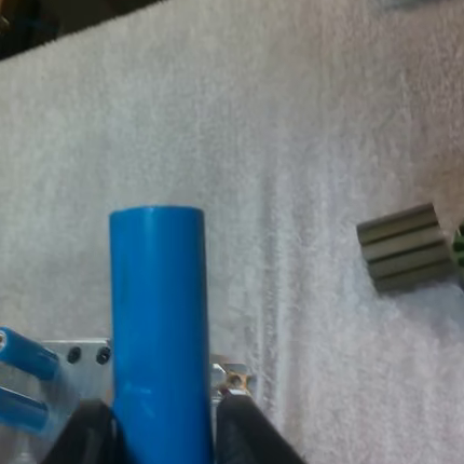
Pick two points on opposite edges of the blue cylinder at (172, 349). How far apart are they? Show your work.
True size ≈ 1.5 cm
Edge pixels: (113, 352), (207, 348)
Size in the image = √((207 - 113)² + (352 - 348)²) = 94 px
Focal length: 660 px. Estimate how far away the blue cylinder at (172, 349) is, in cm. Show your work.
Distance = focal length · true size / size in the image = 660 · 1.5 / 94 = 10.5 cm
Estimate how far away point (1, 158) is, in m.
0.611
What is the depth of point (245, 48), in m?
0.509
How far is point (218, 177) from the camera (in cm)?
47.1
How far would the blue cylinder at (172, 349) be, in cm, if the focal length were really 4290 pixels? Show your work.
Distance = focal length · true size / size in the image = 4290 · 1.5 / 94 = 68.5 cm
